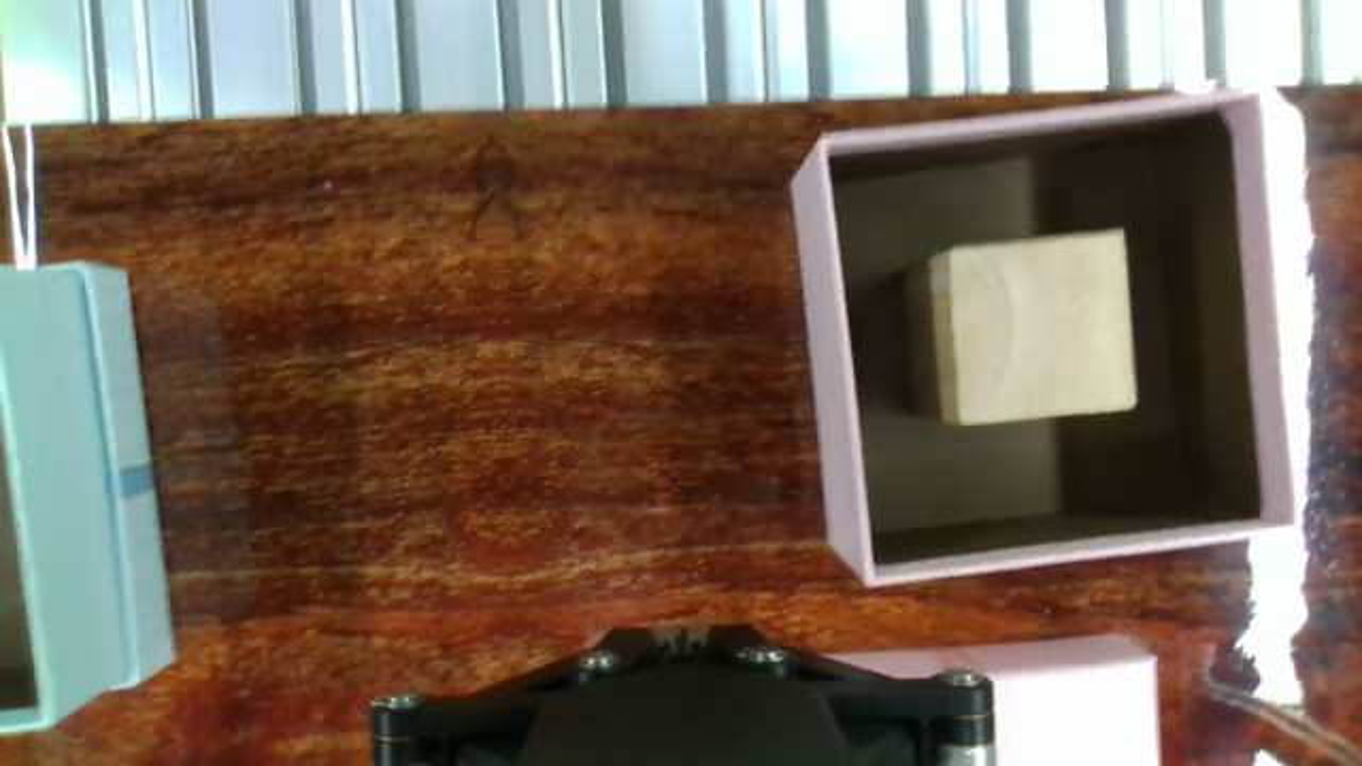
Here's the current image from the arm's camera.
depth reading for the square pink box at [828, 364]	0.344 metres.
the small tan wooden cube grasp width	0.065 metres.
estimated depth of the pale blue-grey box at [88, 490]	0.333 metres.
